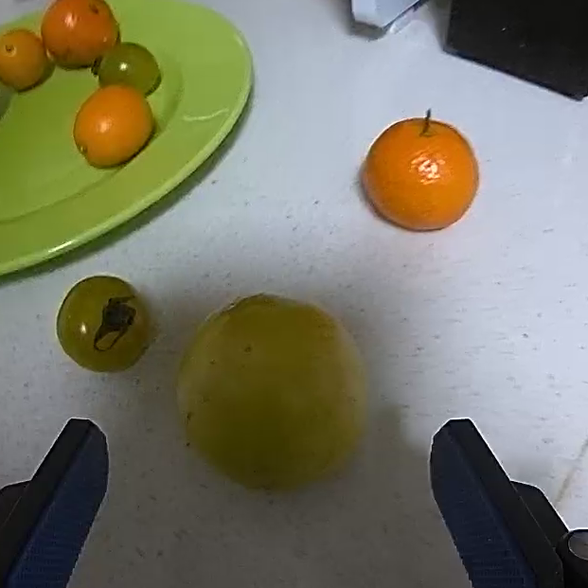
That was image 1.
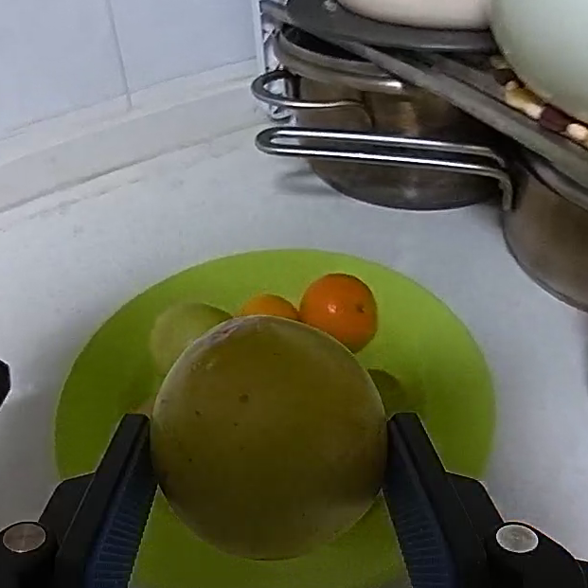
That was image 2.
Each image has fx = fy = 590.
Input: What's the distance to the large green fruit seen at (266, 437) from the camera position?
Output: The large green fruit seen at (266, 437) sits about 9.5 centimetres away.
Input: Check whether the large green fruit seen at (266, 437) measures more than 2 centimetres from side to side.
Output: Yep.
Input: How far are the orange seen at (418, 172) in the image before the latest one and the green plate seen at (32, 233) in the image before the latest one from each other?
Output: roughly 14.1 centimetres
